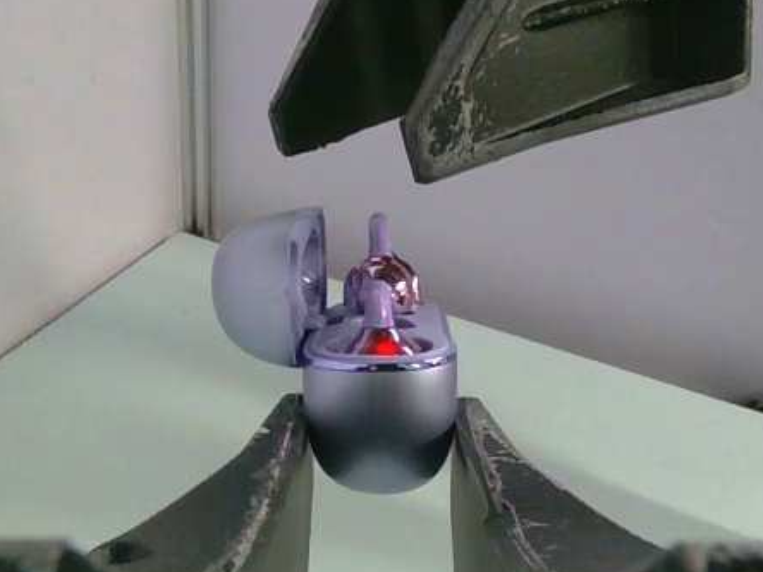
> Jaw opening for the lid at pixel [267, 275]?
19 mm
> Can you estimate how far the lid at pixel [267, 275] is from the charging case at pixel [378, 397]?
27 mm
